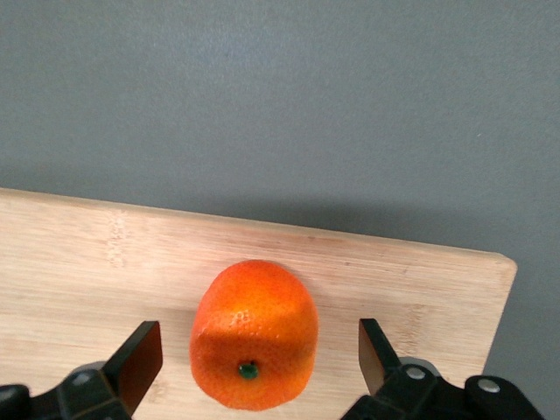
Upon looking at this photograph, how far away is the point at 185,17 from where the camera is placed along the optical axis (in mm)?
179

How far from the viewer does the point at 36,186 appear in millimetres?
199

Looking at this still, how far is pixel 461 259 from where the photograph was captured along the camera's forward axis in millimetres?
202

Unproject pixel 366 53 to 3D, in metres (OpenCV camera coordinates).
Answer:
(0.046, -0.088, 0.186)

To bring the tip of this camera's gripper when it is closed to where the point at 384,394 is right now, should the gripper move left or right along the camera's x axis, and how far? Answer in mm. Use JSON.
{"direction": "right", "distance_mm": 39}

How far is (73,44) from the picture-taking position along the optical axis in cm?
18.1

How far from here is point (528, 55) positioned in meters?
0.189

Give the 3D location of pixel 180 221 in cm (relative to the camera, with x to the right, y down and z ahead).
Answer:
(-5.8, 0.5, 19.3)

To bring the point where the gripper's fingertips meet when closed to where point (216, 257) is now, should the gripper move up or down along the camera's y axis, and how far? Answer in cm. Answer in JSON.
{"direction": "up", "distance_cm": 3.7}

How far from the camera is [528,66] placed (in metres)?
0.190

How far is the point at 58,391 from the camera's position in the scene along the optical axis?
0.333 ft

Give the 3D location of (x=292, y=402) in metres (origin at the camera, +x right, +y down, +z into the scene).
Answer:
(0.007, 0.126, 0.226)

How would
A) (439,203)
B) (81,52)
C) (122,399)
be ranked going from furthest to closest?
(439,203) > (81,52) > (122,399)

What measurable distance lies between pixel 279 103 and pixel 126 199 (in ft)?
0.352

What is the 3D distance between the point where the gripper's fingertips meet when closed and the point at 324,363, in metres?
0.074

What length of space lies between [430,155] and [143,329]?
0.179 metres

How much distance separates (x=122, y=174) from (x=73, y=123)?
3.8cm

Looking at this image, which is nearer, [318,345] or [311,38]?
[311,38]

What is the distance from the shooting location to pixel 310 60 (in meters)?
0.186

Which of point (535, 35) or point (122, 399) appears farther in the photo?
point (535, 35)

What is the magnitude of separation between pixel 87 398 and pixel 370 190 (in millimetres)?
168

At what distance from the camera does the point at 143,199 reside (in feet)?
0.666

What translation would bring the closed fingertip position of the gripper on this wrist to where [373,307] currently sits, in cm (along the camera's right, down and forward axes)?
(6.6, -0.4, 4.4)

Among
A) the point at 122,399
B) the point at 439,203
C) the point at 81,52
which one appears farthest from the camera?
the point at 439,203

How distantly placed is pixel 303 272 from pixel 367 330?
7.0cm

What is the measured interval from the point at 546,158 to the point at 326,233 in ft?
0.461
